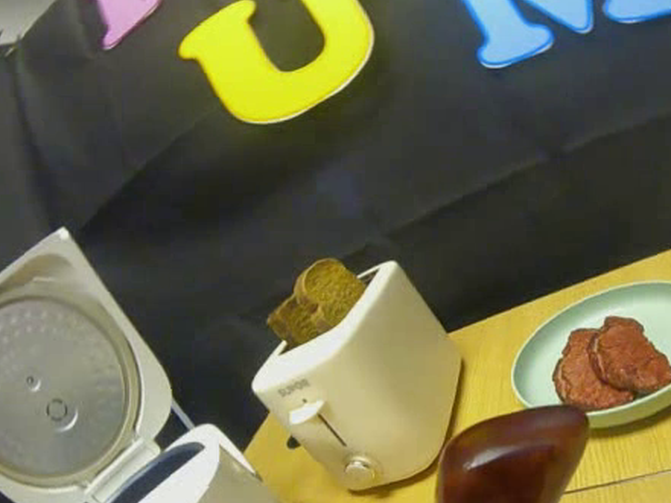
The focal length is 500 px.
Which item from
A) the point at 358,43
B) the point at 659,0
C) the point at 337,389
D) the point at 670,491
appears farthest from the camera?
the point at 358,43

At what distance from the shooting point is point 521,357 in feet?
1.513

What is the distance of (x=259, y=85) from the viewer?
0.796 meters

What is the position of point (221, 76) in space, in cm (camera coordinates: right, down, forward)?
(-22.1, -35.4, 80.9)

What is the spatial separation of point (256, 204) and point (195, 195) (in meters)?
0.133

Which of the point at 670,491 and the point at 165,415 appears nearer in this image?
the point at 670,491

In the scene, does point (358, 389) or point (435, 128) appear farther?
point (435, 128)

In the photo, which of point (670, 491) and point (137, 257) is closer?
point (670, 491)

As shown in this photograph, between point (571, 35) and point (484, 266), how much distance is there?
0.436 meters

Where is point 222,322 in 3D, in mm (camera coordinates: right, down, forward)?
(-228, 148, 958)

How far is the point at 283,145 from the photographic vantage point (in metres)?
0.823

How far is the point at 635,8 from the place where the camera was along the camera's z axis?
53.8 cm

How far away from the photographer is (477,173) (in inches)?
28.28

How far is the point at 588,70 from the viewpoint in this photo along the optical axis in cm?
60.1

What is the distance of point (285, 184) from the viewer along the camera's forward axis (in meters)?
0.842

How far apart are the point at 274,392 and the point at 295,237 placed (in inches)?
18.12

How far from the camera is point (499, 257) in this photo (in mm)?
738

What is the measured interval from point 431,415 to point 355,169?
0.483 m

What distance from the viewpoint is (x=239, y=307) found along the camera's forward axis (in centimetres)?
93.4

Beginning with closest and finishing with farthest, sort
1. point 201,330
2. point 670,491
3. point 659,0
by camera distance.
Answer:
1. point 670,491
2. point 659,0
3. point 201,330

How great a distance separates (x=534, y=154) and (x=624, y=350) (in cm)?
40.3

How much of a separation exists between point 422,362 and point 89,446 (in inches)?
14.79

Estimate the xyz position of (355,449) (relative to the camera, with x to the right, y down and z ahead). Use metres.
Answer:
(0.011, 0.204, 0.422)
